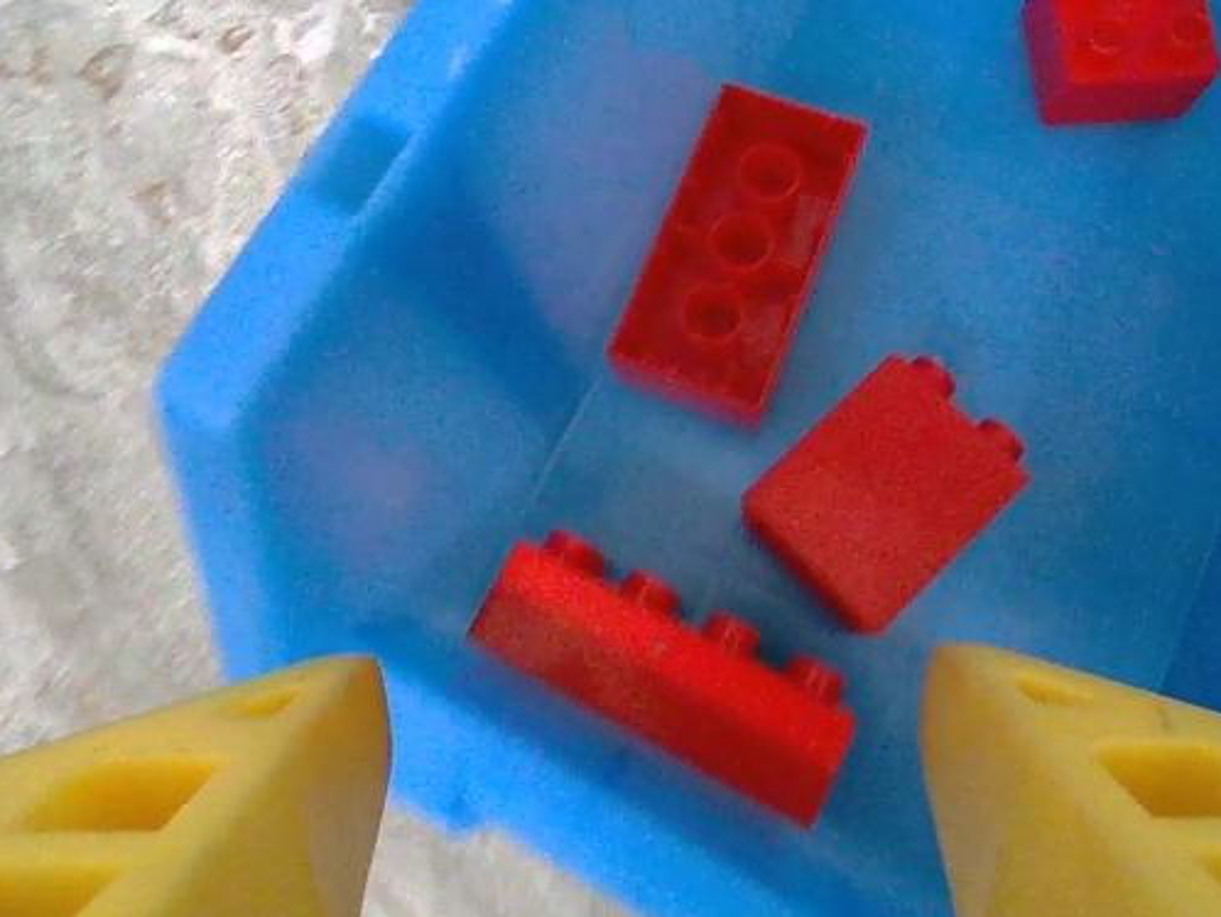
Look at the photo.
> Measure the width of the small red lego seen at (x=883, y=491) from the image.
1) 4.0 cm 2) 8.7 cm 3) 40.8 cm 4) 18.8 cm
1) 4.0 cm
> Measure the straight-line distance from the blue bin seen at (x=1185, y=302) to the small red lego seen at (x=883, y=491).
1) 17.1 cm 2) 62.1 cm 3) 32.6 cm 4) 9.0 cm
4) 9.0 cm
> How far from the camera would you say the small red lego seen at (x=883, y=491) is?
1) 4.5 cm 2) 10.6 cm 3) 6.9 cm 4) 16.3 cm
4) 16.3 cm
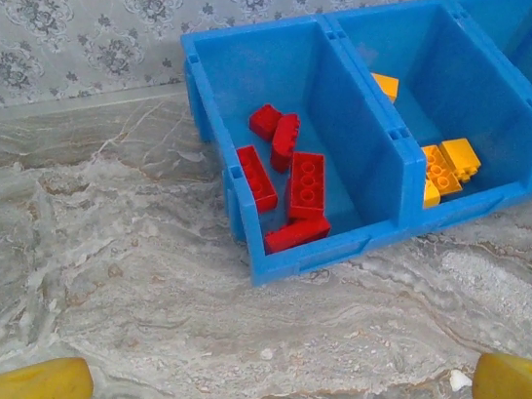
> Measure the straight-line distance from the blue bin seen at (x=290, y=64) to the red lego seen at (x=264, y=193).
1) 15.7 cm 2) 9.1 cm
1) 15.7 cm
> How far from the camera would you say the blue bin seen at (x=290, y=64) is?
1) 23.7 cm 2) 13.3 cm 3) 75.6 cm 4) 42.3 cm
4) 42.3 cm
